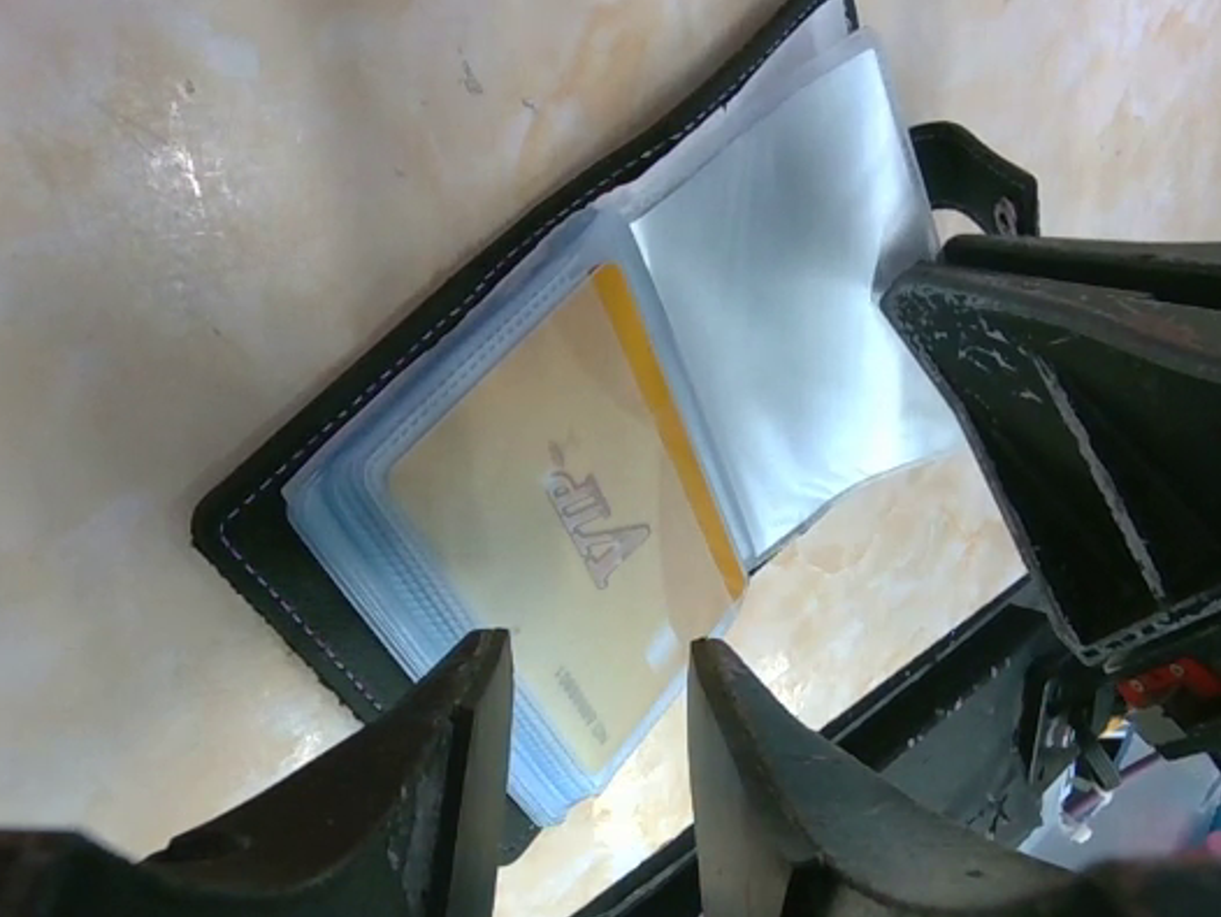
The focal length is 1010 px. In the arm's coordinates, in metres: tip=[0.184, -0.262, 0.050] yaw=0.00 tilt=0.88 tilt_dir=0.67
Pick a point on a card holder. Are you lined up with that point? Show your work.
Card holder: pixel (251, 544)
Where the gripper would land if lowered straight down: (484, 609)
Error right in the picture ≈ -0.036 m
Error up in the picture ≈ 0.020 m
Picture right, in the arm's axes = (cos(yaw), sin(yaw)) = (cos(0.00), sin(0.00)) = (1.000, 0.000)
Picture up, in the arm's axes = (-sin(yaw), cos(yaw)) = (0.000, 1.000)
Move = error right × picture right + error up × picture up = -0.036 × (1.000, 0.000) + 0.020 × (0.000, 1.000) = (-0.036, 0.020) m
Goal = tip + move = (0.184, -0.262) + (-0.036, 0.020) = (0.148, -0.242) m
Distance to move = √((-0.036)² + 0.020²) = 0.041 m
Lined up (within 0.02 m)? 0.041 ≥ 0.02, so no
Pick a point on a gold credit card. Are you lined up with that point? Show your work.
Gold credit card: pixel (551, 493)
Where the gripper would land if lowered straight down: (484, 609)
Error right in the picture ≈ 0.014 m
Error up in the picture ≈ 0.017 m
Picture right, in the arm's axes = (cos(yaw), sin(yaw)) = (cos(0.00), sin(0.00)) = (1.000, 0.000)
Picture up, in the arm's axes = (-sin(yaw), cos(yaw)) = (0.000, 1.000)
Move = error right × picture right + error up × picture up = 0.014 × (1.000, 0.000) + 0.017 × (0.000, 1.000) = (0.014, 0.017) m
Goal = tip + move = (0.184, -0.262) + (0.014, 0.017) = (0.198, -0.245) m
Distance to move = √(0.014² + 0.017²) = 0.022 m
Lined up (within 0.02 m)? 0.022 ≥ 0.02, so no
